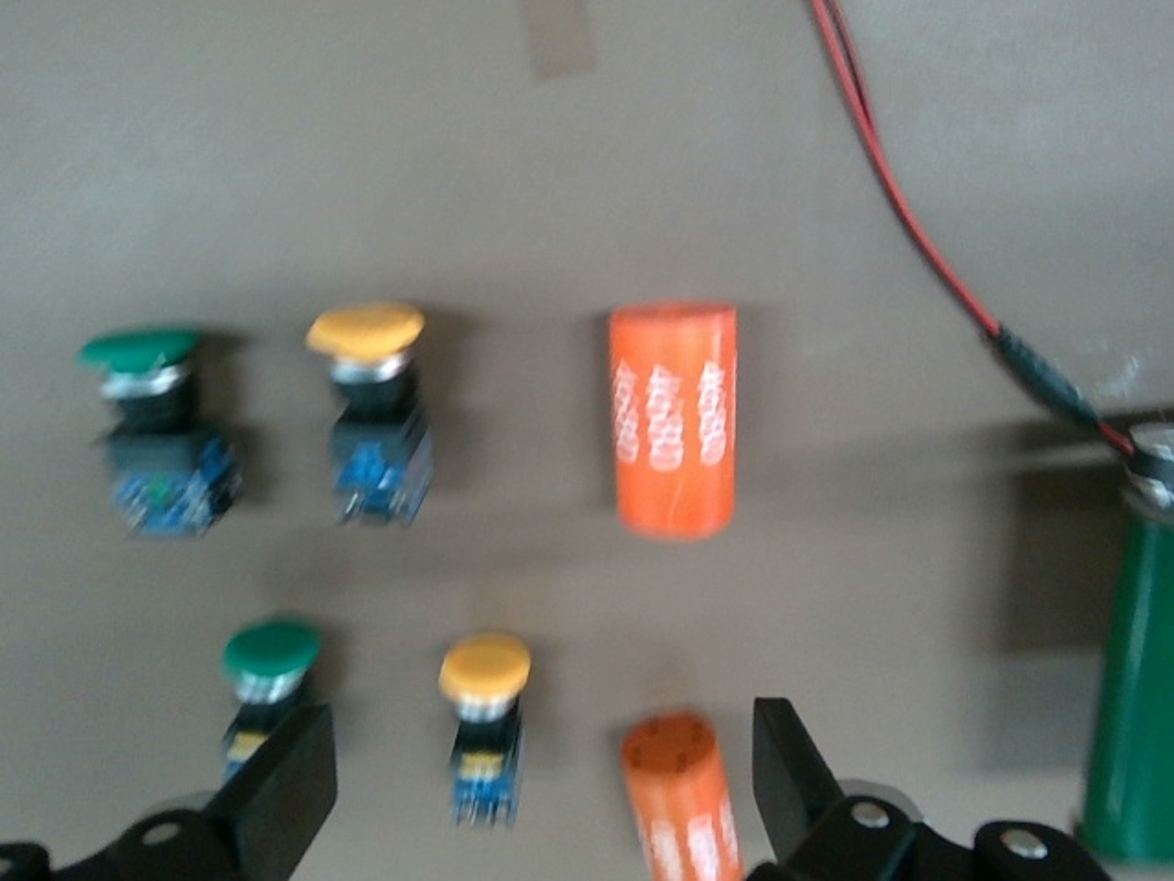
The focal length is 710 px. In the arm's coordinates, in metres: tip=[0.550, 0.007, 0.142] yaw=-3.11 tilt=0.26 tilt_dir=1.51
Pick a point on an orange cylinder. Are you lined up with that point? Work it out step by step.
Orange cylinder: at (674, 347)
Spot straight below the gripper: (576, 474)
Error right in the image ≈ 0.037 m
Error up in the image ≈ 0.064 m
Image right, in the arm's axes = (cos(yaw), sin(yaw)) = (cos(-3.11), sin(-3.11)) = (-1.000, -0.032)
Image up, in the arm's axes = (-sin(yaw), cos(yaw)) = (0.032, -1.000)
Move = error right · image right + error up · image up = 0.037 · (-1.000, -0.032) + 0.064 · (0.032, -1.000) = (-0.035, -0.065) m
Goal = tip + move = (0.550, 0.007) + (-0.035, -0.065) = (0.515, -0.058) m
Length of the move = √((-0.035)² + (-0.065)²) = 0.074 m
Lined up (within 0.02 m)? 0.074 ≥ 0.02, so no
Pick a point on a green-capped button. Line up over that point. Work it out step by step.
Green-capped button: at (160, 347)
Spot straight below the gripper: (576, 474)
Error right in the image ≈ -0.155 m
Error up in the image ≈ 0.061 m
Image right, in the arm's axes = (cos(yaw), sin(yaw)) = (cos(-3.11), sin(-3.11)) = (-1.000, -0.032)
Image up, in the arm's axes = (-sin(yaw), cos(yaw)) = (0.032, -1.000)
Move = error right · image right + error up · image up = -0.155 · (-1.000, -0.032) + 0.061 · (0.032, -1.000) = (0.157, -0.056) m
Goal = tip + move = (0.550, 0.007) + (0.157, -0.056) = (0.707, -0.049) m
Length of the move = √(0.157² + (-0.056)²) = 0.167 m
Lined up before moving (within 0.02 m)? 0.167 ≥ 0.02, so no
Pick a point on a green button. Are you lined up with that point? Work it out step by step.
Green button: at (270, 650)
Spot straight below the gripper: (576, 474)
Error right in the image ≈ -0.135 m
Error up in the image ≈ -0.074 m
Image right, in the arm's axes = (cos(yaw), sin(yaw)) = (cos(-3.11), sin(-3.11)) = (-1.000, -0.032)
Image up, in the arm's axes = (-sin(yaw), cos(yaw)) = (0.032, -1.000)
Move = error right · image right + error up · image up = -0.135 · (-1.000, -0.032) + (-0.074) · (0.032, -1.000) = (0.133, 0.078) m
Goal = tip + move = (0.550, 0.007) + (0.133, 0.078) = (0.683, 0.085) m
Length of the move = √(0.133² + 0.078²) = 0.154 m
Lined up (within 0.02 m)? 0.154 ≥ 0.02, so no
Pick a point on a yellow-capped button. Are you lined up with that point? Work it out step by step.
Yellow-capped button: at (369, 331)
Spot straight below the gripper: (576, 474)
Error right in the image ≈ -0.071 m
Error up in the image ≈ 0.068 m
Image right, in the arm's axes = (cos(yaw), sin(yaw)) = (cos(-3.11), sin(-3.11)) = (-1.000, -0.032)
Image up, in the arm's axes = (-sin(yaw), cos(yaw)) = (0.032, -1.000)
Move = error right · image right + error up · image up = -0.071 · (-1.000, -0.032) + 0.068 · (0.032, -1.000) = (0.073, -0.066) m
Goal = tip + move = (0.550, 0.007) + (0.073, -0.066) = (0.623, -0.059) m
Length of the move = √(0.073² + (-0.066)²) = 0.098 m
Lined up (within 0.02 m)? 0.098 ≥ 0.02, so no
